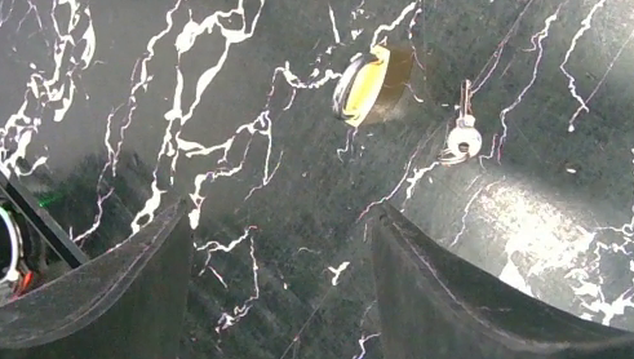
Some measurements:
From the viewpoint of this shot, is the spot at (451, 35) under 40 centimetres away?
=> yes
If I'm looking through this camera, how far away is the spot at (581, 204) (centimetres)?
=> approx. 23.8 centimetres
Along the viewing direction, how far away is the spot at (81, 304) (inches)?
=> approx. 3.2 inches
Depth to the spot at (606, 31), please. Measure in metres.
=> approx. 0.222 metres
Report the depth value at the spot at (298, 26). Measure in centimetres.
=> approx. 28.7 centimetres
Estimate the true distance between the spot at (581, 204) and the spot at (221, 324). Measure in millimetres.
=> approx. 216 millimetres
